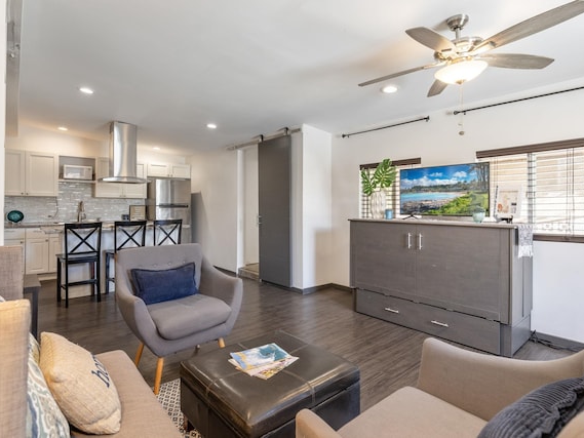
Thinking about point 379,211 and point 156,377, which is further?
point 379,211

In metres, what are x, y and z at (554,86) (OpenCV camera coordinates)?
(2.44, -1.23, 3.01)

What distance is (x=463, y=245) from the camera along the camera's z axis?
2936mm

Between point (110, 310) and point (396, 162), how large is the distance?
4.01m

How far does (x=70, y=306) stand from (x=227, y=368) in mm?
3366

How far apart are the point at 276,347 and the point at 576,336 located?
2.89 m

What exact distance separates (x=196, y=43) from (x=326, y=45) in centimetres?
99

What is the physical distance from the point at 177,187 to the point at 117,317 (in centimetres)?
378

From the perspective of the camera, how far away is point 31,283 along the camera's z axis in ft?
6.95

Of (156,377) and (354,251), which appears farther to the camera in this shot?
(354,251)

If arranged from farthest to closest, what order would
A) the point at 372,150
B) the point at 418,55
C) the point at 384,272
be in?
the point at 372,150 → the point at 384,272 → the point at 418,55

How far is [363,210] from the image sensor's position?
4.59 m

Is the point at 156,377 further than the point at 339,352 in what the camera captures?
No

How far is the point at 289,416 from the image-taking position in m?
1.34

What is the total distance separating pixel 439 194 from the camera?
3563 mm

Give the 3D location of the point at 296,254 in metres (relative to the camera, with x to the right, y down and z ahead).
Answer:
(0.06, 0.54, 4.73)

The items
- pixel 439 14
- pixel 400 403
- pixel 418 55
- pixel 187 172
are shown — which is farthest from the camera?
pixel 187 172

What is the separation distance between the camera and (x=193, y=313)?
2297 millimetres

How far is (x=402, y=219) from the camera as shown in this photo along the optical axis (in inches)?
140

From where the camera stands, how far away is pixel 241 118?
14.1 ft

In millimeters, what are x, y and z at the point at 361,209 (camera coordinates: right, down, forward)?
(1006, -134, 4604)

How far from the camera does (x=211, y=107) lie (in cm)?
384

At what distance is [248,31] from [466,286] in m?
2.80
